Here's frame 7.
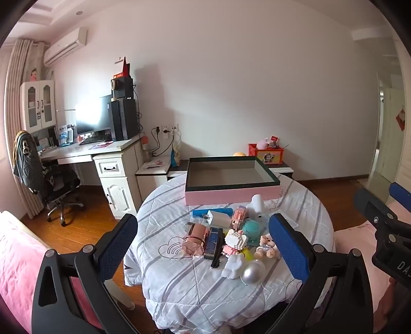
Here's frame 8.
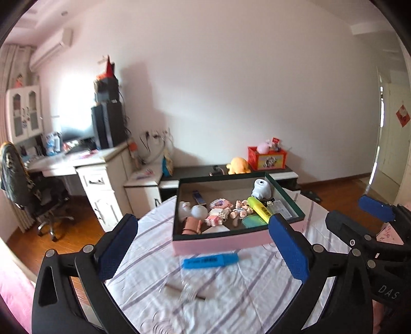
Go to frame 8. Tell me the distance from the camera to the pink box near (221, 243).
10.9 in
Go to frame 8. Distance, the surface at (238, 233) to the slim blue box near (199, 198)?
7.4 in
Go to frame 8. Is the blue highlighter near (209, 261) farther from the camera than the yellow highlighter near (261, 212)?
no
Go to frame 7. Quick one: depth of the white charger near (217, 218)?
13.5 in
